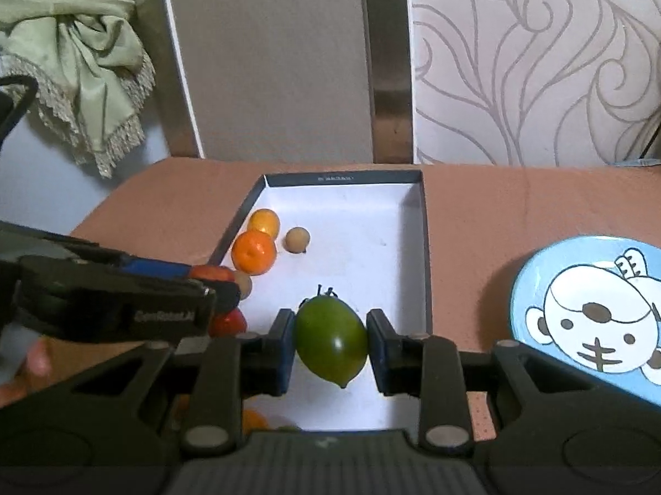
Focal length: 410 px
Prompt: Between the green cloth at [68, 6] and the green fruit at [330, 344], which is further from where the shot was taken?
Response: the green cloth

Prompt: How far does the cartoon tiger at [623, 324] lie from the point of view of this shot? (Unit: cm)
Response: 25.6 centimetres

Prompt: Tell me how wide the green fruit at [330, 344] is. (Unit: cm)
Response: 3.2 centimetres

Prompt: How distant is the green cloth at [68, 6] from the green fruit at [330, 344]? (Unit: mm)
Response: 550 millimetres

